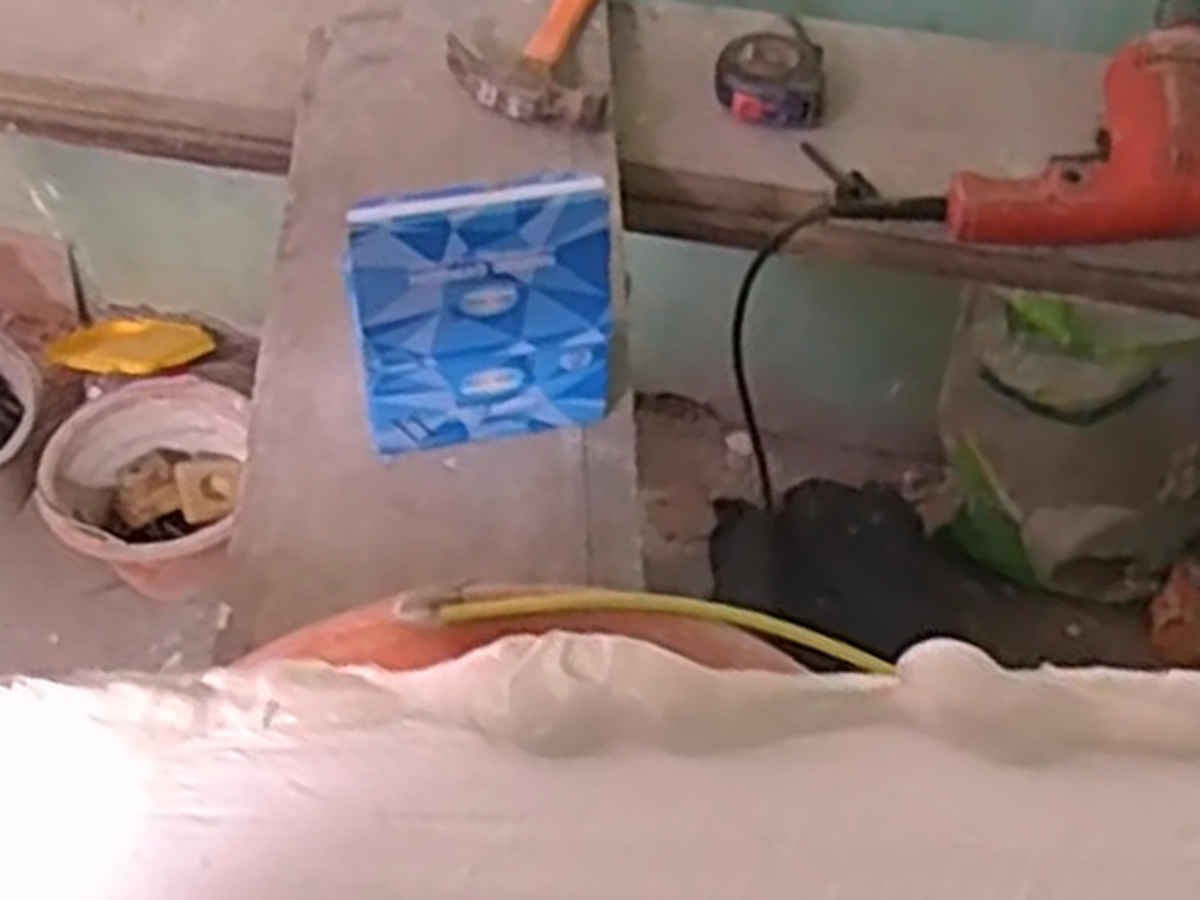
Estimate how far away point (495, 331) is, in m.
0.728
